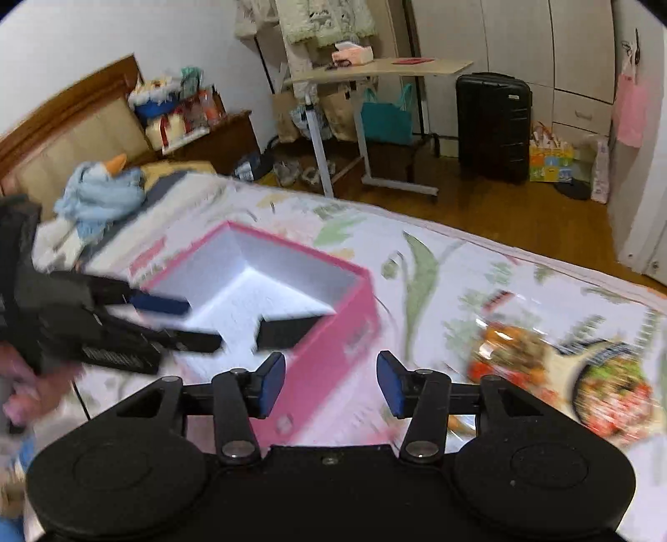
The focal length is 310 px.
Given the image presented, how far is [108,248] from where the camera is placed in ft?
2.62

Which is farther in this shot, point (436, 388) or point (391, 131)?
point (391, 131)

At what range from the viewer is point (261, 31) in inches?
51.96

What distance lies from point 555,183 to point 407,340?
1515 millimetres

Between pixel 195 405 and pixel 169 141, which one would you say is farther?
pixel 169 141

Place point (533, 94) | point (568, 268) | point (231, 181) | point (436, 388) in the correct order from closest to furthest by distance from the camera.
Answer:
1. point (436, 388)
2. point (568, 268)
3. point (231, 181)
4. point (533, 94)

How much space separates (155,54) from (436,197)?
1.61 meters

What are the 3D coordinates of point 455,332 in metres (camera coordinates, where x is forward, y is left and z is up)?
(0.366, -0.159, -0.054)

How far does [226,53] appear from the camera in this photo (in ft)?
4.50

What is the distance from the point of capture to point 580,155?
110.0 centimetres

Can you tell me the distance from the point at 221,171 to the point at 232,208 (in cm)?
70.0

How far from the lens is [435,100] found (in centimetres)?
135.6

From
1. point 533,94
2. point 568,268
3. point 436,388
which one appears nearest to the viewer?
point 436,388

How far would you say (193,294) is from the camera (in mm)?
481

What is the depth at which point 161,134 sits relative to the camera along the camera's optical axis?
1148 mm

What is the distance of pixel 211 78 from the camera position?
1380 mm

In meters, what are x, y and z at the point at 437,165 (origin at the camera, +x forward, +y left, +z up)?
(1.537, -0.595, 0.679)

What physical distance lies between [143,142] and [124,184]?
0.39 m

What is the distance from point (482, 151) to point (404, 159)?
40.7cm

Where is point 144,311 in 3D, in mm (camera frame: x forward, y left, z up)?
(234, 158, -19)

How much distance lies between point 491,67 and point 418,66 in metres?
0.74

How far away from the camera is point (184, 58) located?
1.20 meters
